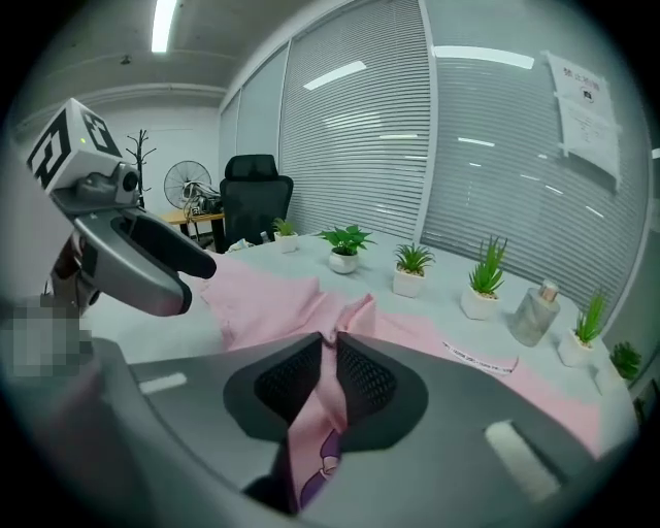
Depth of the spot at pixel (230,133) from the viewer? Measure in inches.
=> 66.7 in
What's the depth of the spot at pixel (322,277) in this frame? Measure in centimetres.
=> 30.0 cm
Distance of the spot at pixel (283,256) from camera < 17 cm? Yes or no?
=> No
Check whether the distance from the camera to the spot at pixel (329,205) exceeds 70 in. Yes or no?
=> No
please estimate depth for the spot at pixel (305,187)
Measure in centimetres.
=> 100.3 cm
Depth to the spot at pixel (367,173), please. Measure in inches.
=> 27.5 in
